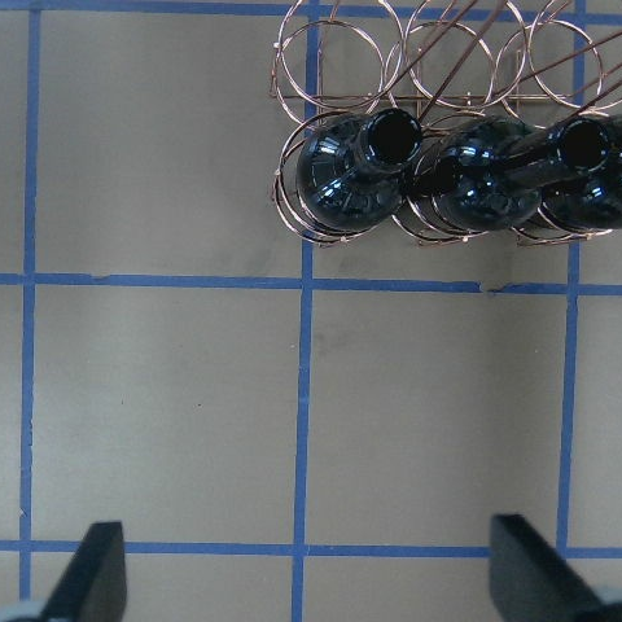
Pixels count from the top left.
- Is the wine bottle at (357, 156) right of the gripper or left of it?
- The answer is right.
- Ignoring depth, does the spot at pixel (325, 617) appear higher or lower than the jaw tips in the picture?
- In the picture, the spot at pixel (325, 617) appears lower than the jaw tips.
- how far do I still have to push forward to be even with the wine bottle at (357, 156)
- Close to 0.153 m.
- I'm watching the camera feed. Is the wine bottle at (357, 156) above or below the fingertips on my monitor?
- The wine bottle at (357, 156) appears above the fingertips in the picture.
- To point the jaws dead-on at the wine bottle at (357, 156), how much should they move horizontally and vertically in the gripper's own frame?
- Move 0.037 m right and 0.123 m up.
